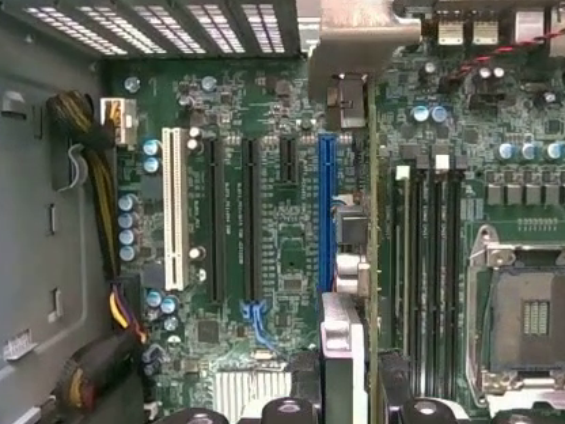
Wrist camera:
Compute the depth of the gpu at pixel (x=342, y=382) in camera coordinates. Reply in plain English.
The depth is 132 mm.

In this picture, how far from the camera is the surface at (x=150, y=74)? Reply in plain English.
It's 298 mm away.

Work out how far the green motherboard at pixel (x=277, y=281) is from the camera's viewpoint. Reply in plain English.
I'd estimate 301 mm.

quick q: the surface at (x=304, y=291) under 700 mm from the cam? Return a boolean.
True

